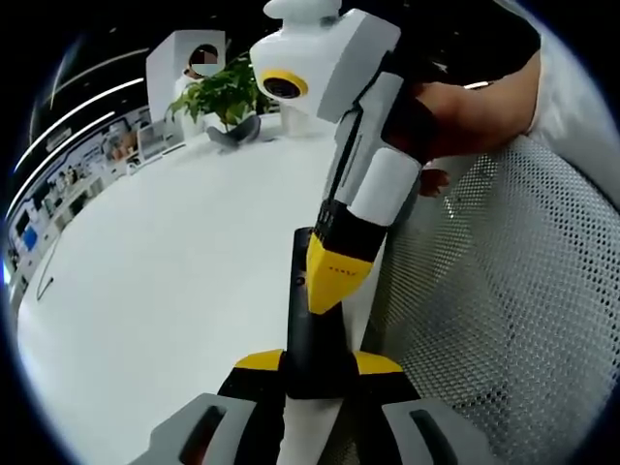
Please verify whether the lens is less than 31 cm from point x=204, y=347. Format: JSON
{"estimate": true}

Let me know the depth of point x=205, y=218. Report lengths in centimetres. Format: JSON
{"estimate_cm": 25.1}

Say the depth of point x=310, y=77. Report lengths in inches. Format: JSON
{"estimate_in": 3.3}

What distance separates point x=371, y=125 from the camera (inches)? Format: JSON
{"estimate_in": 2.9}

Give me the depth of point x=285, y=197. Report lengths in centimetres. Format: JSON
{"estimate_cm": 28.3}

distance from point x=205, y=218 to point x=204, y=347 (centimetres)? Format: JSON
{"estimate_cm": 18.6}

